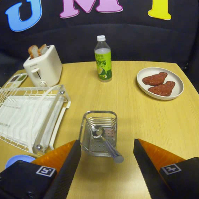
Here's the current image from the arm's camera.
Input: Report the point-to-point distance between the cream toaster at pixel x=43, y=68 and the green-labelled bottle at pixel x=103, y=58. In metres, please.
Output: 0.251 metres
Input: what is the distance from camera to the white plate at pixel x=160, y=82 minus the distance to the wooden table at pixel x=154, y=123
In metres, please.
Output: 0.113 metres
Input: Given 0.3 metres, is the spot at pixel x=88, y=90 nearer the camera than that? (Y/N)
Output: N
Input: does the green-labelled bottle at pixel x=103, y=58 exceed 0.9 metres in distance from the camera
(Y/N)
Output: N
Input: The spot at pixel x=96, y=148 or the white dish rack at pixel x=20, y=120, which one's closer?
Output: the spot at pixel x=96, y=148
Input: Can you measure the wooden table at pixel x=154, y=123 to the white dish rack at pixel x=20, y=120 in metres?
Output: 0.489 metres
